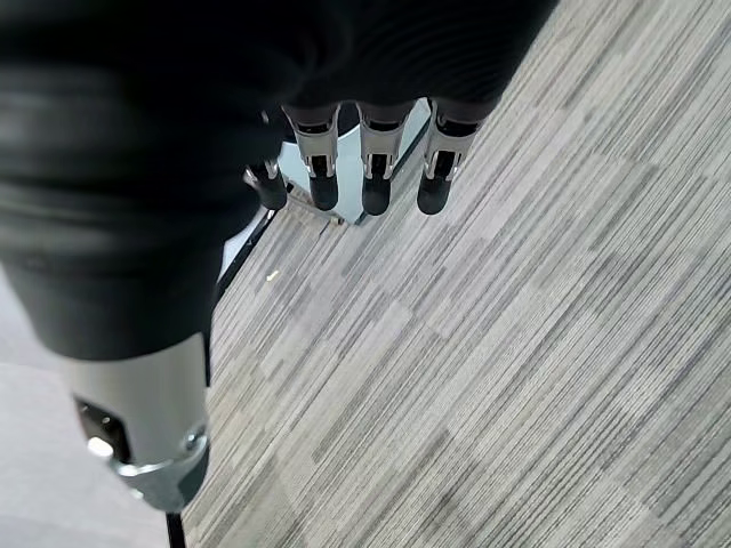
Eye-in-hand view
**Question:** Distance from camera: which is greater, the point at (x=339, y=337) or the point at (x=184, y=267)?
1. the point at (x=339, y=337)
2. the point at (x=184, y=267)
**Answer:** 1

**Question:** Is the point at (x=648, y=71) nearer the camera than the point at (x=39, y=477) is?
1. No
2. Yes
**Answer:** 2

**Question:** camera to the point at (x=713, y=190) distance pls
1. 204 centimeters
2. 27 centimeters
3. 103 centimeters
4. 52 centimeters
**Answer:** 4

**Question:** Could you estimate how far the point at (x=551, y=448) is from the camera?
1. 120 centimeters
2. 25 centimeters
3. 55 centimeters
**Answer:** 3

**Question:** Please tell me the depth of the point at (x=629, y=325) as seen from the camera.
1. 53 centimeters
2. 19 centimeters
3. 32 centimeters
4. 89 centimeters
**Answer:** 1

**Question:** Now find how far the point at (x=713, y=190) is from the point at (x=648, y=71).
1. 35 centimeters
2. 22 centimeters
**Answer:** 1

